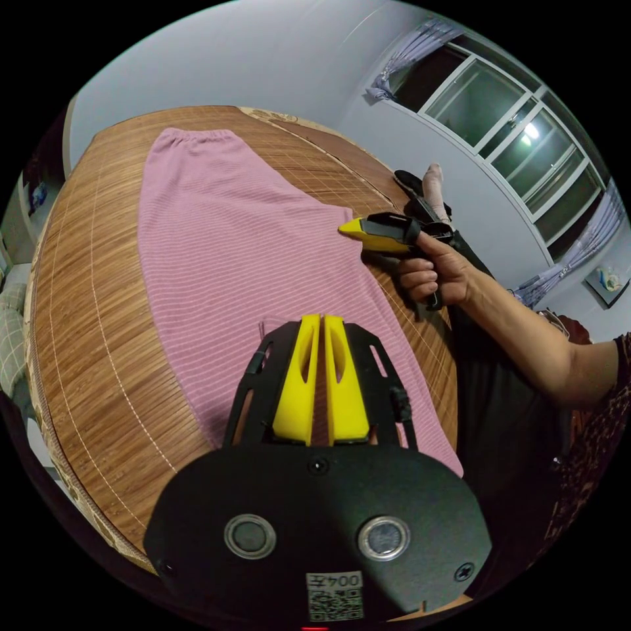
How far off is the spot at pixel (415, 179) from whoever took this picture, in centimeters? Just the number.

89

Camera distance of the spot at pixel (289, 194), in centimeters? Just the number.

32

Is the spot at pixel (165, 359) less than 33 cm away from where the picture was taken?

Yes

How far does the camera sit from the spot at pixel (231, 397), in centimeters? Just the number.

16

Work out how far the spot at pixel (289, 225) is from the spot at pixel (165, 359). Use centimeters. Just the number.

26

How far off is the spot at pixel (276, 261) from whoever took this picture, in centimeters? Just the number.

24

